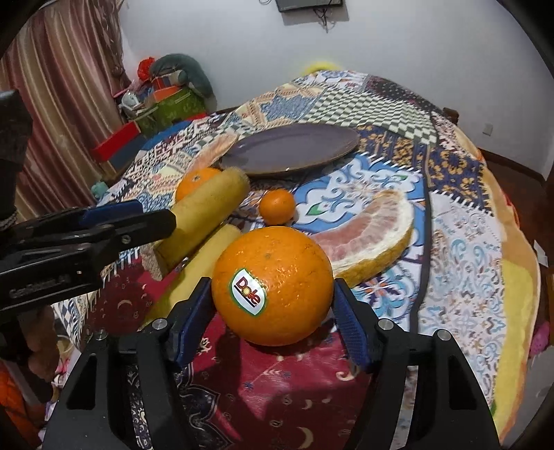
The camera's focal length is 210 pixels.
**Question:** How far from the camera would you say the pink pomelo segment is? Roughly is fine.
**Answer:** ~6 in

